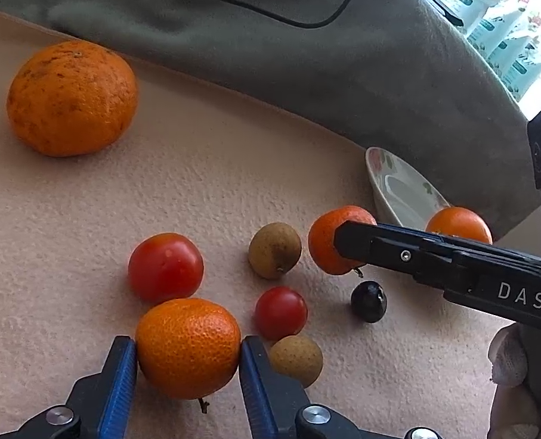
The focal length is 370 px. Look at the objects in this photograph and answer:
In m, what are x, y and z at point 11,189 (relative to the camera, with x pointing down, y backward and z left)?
(-0.017, -0.138, 0.118)

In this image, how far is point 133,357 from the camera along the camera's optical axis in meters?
0.098

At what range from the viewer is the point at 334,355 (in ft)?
0.610

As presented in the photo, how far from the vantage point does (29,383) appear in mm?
93

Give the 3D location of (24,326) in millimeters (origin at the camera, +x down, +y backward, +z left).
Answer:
(38, -104, 86)

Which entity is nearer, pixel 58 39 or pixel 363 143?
pixel 58 39

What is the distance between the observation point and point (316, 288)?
0.214 m

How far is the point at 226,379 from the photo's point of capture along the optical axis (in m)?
0.109

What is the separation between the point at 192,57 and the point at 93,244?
0.624 ft

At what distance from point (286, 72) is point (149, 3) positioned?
125 millimetres

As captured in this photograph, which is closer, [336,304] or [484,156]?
[336,304]

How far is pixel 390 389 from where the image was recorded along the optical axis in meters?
0.191

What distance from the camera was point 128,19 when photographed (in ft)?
0.813

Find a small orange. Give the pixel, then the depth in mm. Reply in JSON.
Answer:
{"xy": [188, 346], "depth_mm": 102}

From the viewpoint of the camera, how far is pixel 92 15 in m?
0.238

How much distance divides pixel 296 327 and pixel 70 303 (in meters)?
0.099

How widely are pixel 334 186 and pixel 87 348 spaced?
24.7 cm
